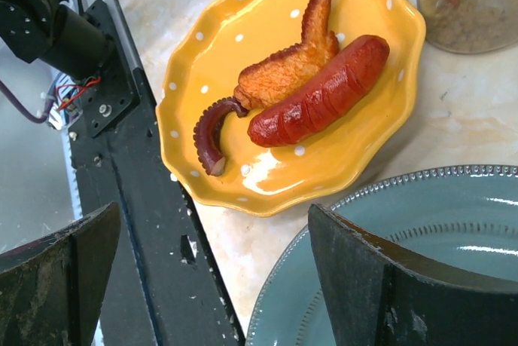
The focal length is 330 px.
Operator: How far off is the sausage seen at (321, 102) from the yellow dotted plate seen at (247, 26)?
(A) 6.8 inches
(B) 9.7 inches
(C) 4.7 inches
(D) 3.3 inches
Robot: C
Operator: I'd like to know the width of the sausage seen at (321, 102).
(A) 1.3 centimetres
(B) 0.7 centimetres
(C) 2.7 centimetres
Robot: C
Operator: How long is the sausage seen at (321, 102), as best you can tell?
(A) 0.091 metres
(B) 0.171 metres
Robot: A
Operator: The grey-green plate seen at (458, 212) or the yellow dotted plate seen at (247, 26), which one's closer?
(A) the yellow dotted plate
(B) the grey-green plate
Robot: B
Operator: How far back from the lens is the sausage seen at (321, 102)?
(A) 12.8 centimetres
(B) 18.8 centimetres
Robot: B
